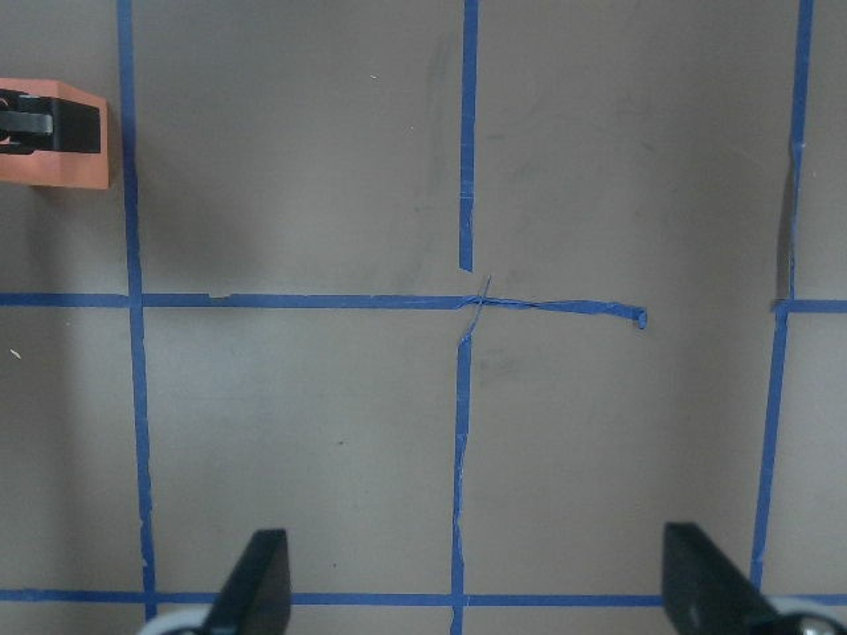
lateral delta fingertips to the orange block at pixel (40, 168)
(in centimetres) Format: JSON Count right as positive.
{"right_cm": -25.4}

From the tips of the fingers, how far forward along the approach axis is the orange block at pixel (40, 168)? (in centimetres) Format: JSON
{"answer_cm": 23.2}

